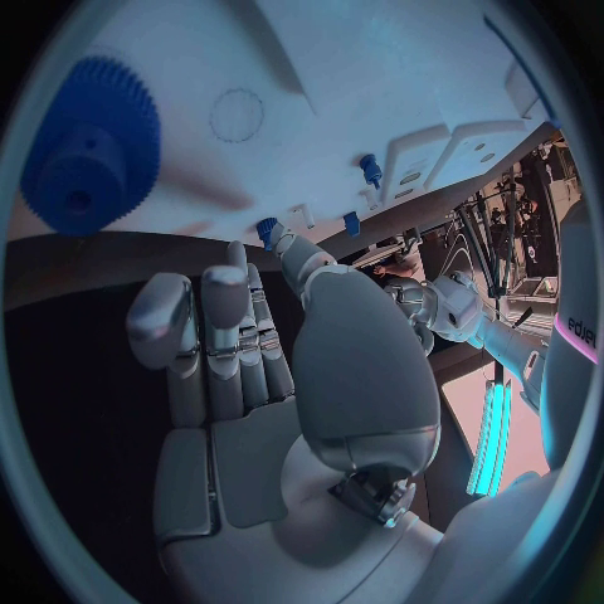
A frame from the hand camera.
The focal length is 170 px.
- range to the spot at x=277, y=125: 65 mm
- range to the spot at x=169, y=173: 60 mm
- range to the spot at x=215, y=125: 52 mm
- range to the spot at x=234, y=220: 132 mm
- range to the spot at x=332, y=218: 214 mm
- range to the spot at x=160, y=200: 72 mm
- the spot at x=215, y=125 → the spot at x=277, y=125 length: 29 mm
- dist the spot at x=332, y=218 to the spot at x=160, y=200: 195 mm
